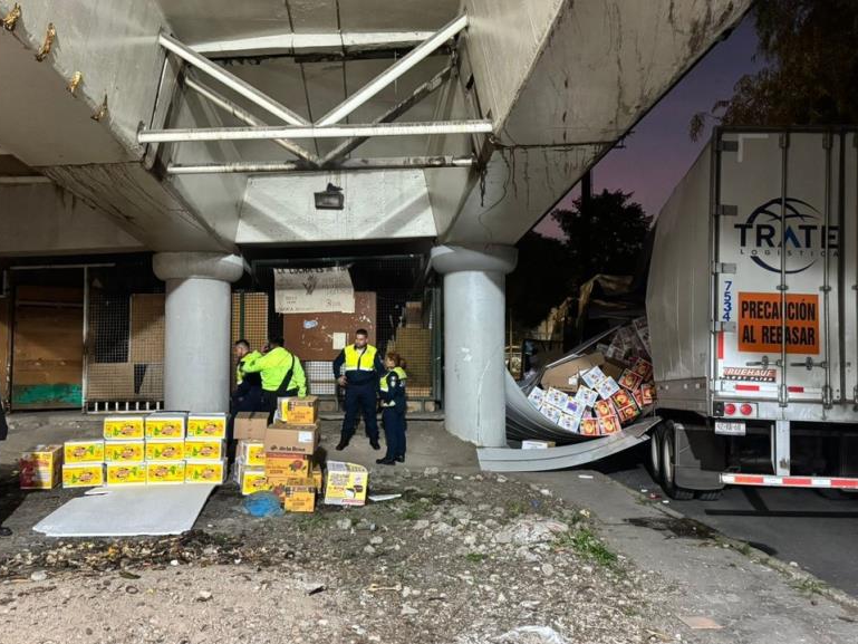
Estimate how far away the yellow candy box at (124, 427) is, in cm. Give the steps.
Edge pixels: (103, 428), (144, 427)
Physical span: about 44.3 cm
Apparent span = sqrt((144 - 103)^2 + (428 - 427)^2) = 41 px
Focal length: about 690 px
Distance from the camera = focal length * physical span / apparent span = 690 * 44.3 / 41 = 745.5 cm
